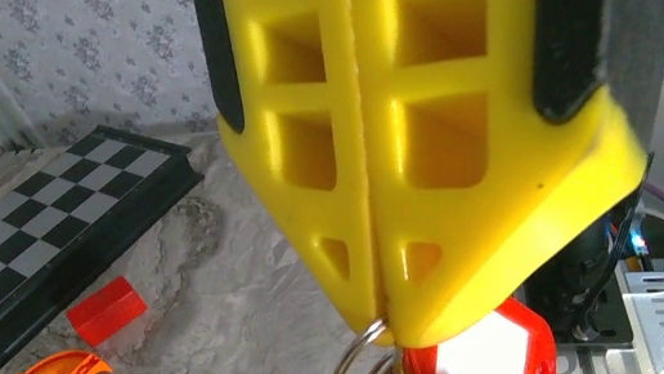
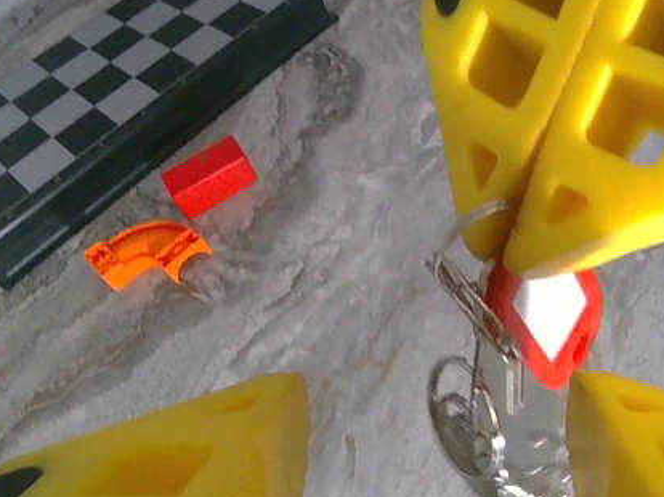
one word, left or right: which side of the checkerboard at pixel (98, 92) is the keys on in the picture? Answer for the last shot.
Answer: right
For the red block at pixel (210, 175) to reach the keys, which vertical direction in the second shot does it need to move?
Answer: down
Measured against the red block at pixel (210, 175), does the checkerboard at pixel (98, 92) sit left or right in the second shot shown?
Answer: left
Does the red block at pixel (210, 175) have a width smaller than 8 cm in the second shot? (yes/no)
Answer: yes
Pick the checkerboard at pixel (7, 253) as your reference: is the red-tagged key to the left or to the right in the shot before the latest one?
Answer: right
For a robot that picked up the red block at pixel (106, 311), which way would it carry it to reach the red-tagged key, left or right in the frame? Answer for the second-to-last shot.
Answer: right
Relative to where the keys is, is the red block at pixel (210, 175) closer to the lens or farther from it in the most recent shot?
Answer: farther
